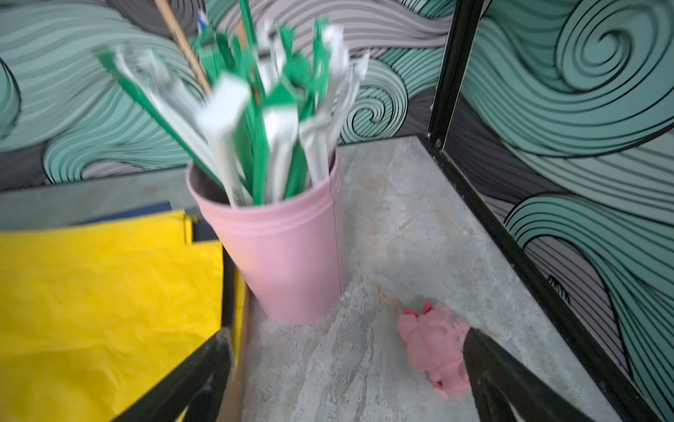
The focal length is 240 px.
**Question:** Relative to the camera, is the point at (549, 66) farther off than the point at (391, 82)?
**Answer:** no

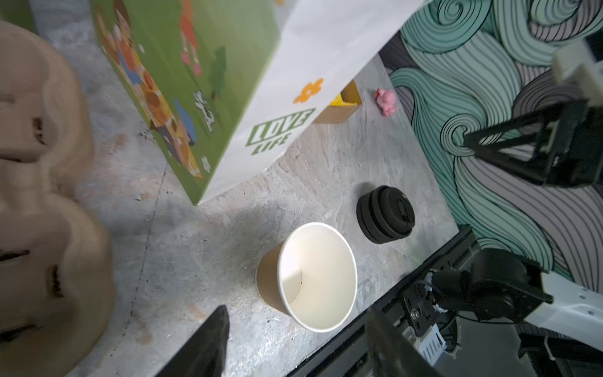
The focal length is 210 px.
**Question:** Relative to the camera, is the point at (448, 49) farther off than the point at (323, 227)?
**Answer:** yes

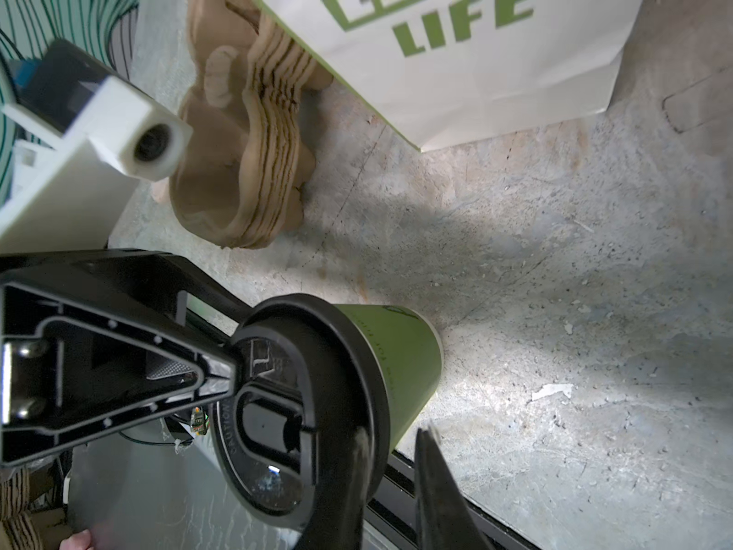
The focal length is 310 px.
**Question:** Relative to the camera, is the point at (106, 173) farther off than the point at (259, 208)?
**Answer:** no

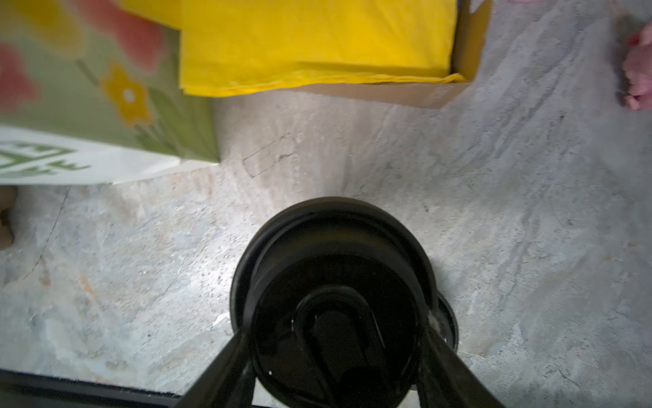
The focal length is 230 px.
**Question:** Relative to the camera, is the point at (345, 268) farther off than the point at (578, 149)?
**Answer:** no

